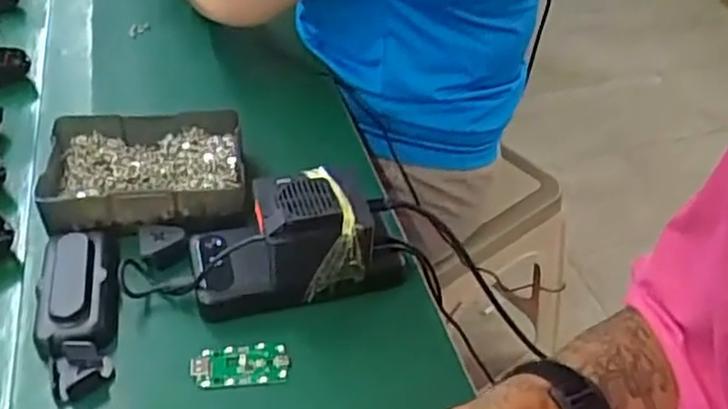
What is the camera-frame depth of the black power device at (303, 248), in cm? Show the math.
Opposite edges: (191, 267), (386, 228)
True size across the view ≈ 14.7 cm
Size in the image = √((386 − 191)² + (267 − 228)²) = 199 px
Focal length ≈ 700 px
Depth = focal length × true size / size in the image = 700 × 14.7 / 199 = 51.7 cm
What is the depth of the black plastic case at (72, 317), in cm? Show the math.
Opposite edges: (81, 231), (72, 401)
True size across the view ≈ 12.1 cm
Size in the image = √((81 − 72)² + (401 − 231)²) = 170 px
Depth = focal length × true size / size in the image = 700 × 12.1 / 170 = 49.8 cm
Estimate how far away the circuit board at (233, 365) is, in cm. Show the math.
Opposite edges: (189, 369), (290, 361)
True size across the view ≈ 7.0 cm
Size in the image = √((290 − 189)² + (369 − 361)²) = 101 px
Depth = focal length × true size / size in the image = 700 × 7.0 / 101 = 48.5 cm
